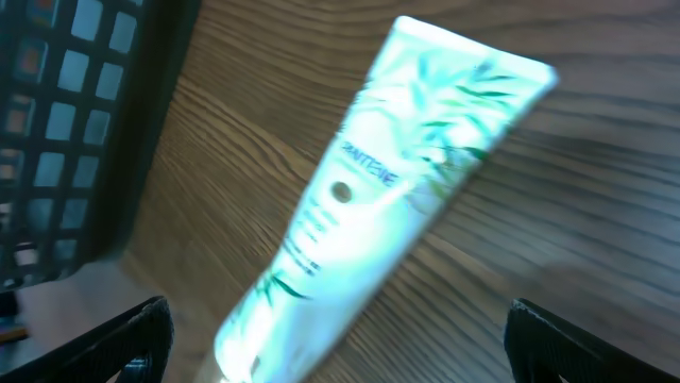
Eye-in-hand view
Query: Gripper needs to face the white tube at (449, 90). What's the shift across and up/down, in centimetres? Answer in JSON. Count right and up as positive.
Result: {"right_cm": 4.7, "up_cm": 4.9}
Query: How far forward must the end effector still travel before its fingertips draw level with the white tube at (449, 90), in centimetres? Answer in JSON.
Result: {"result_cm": 7.7}
